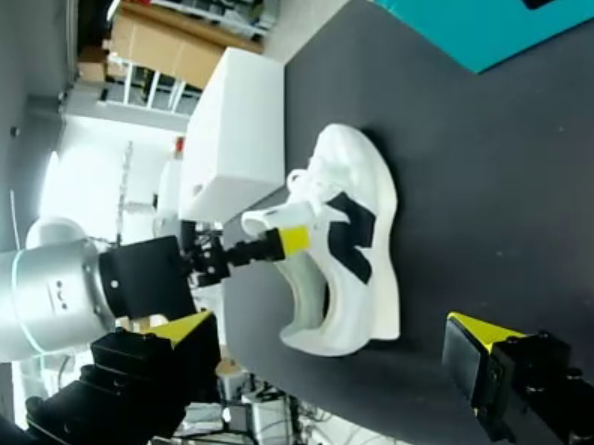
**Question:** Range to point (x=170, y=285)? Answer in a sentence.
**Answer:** From the lens, point (x=170, y=285) is about 9.9 in away.

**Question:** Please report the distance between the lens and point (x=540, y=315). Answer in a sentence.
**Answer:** The distance from the camera to point (x=540, y=315) is 7.9 in.

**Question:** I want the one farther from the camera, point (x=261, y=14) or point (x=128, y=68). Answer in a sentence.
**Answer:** Out of point (x=261, y=14) and point (x=128, y=68), the one further from the camera is point (x=128, y=68).

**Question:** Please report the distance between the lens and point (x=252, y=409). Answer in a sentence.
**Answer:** The scene depth at point (x=252, y=409) is 69.1 in.

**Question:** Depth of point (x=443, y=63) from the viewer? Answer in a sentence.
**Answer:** In camera coordinates, point (x=443, y=63) has a depth of 12.0 in.

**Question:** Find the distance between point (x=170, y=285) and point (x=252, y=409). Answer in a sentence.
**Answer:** As the crow flies, point (x=170, y=285) to point (x=252, y=409) is 74.6 in.

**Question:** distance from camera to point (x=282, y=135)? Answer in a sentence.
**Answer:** In camera coordinates, point (x=282, y=135) has a depth of 24.9 in.

